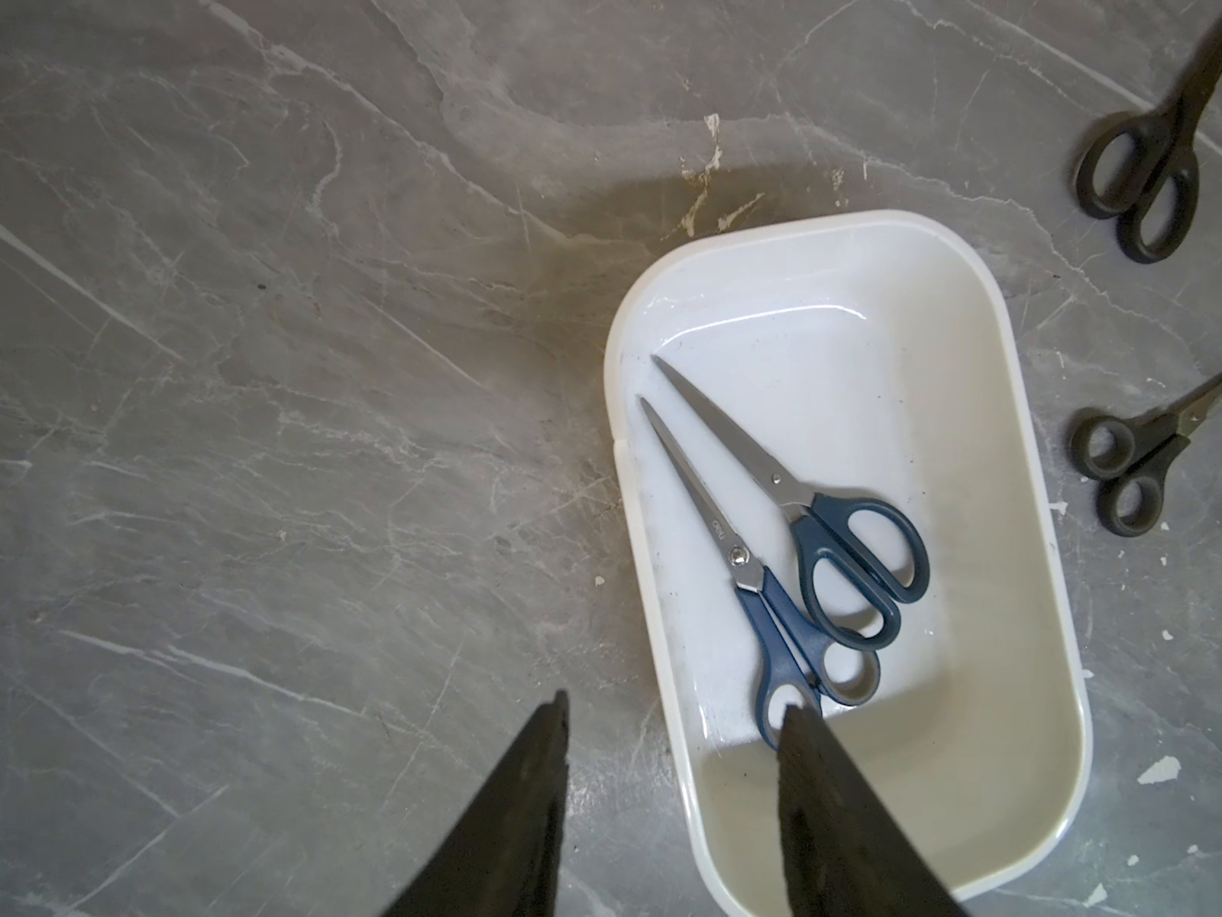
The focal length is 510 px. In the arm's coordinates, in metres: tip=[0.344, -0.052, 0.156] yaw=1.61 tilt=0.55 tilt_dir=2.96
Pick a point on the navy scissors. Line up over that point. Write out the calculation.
Navy scissors: at (773, 613)
Spot straight below the gripper: (625, 581)
Error right in the picture: about 0.070 m
Error up in the picture: about -0.016 m
Picture right, in the arm's axes = (cos(yaw), sin(yaw)) = (cos(1.61), sin(1.61)) = (-0.039, 0.999)
Picture up, in the arm's axes = (-sin(yaw), cos(yaw)) = (-0.999, -0.039)
Move = error right * picture right + error up * picture up = 0.070 * (-0.039, 0.999) + (-0.016) * (-0.999, -0.039) = (0.013, 0.071) m
Target = tip + move = (0.344, -0.052) + (0.013, 0.071) = (0.357, 0.019) m
Length of the move = sqrt(0.013^2 + 0.071^2) = 0.072 m
Lined up already (within 0.02 m)? 0.072 >= 0.02, so no
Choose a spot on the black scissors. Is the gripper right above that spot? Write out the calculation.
Black scissors: at (1149, 441)
Spot straight below the gripper: (625, 581)
Error right in the picture: about 0.283 m
Error up in the picture: about 0.064 m
Picture right, in the arm's axes = (cos(yaw), sin(yaw)) = (cos(1.61), sin(1.61)) = (-0.039, 0.999)
Picture up, in the arm's axes = (-sin(yaw), cos(yaw)) = (-0.999, -0.039)
Move = error right * picture right + error up * picture up = 0.283 * (-0.039, 0.999) + 0.064 * (-0.999, -0.039) = (-0.075, 0.280) m
Target = tip + move = (0.344, -0.052) + (-0.075, 0.280) = (0.269, 0.228) m
Length of the move = sqrt((-0.075)^2 + 0.280^2) = 0.290 m
Lined up (within 0.02 m)? 0.290 >= 0.02, so no
